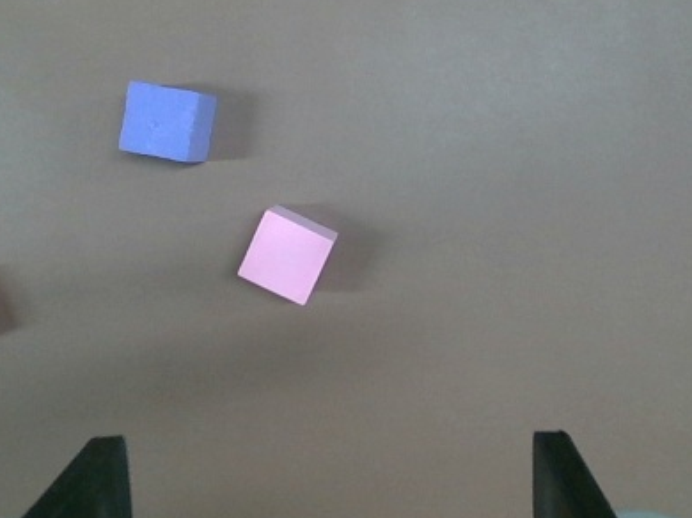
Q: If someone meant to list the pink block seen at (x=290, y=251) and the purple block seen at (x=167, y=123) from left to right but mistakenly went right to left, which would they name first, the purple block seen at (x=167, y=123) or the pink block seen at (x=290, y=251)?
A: the pink block
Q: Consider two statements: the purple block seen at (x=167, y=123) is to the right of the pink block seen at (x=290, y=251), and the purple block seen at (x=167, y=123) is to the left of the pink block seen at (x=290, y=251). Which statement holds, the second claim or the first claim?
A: the second claim
